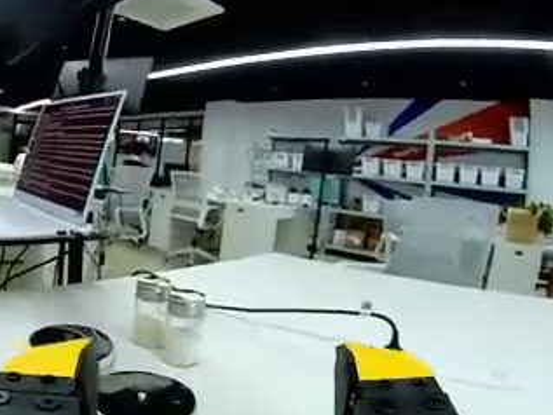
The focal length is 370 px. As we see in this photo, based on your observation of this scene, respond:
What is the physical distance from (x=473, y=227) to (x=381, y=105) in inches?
168.45

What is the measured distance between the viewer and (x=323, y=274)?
1005 millimetres

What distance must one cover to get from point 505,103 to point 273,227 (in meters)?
3.621

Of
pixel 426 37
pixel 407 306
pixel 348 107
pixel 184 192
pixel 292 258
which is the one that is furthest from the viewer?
pixel 348 107

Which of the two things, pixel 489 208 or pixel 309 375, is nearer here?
pixel 309 375

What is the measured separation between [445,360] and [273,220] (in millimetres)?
3123

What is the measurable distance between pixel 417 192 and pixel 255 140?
253.2cm

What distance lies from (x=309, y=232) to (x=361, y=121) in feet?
6.180

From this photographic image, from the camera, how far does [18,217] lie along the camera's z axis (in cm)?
53.3

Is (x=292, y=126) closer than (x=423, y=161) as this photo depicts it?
No

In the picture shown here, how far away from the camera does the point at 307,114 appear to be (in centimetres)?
544.6

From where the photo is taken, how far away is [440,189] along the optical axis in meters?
4.626

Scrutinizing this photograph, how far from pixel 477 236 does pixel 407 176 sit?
3.752 meters

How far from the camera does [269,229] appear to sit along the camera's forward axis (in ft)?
11.766

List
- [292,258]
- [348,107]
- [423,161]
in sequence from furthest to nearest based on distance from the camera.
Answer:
1. [348,107]
2. [423,161]
3. [292,258]

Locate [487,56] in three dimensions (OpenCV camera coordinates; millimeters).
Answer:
(2697, -1764, 3753)

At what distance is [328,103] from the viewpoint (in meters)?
5.402

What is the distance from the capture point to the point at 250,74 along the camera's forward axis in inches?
201.81

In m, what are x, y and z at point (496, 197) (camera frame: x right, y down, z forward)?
(2.878, -0.068, 4.182)

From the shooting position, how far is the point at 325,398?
0.371 meters

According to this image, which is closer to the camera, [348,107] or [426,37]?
[426,37]

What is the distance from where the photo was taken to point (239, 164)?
559.3cm

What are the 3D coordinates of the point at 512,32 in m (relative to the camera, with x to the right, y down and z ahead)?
(2.531, -1.703, 2.928)
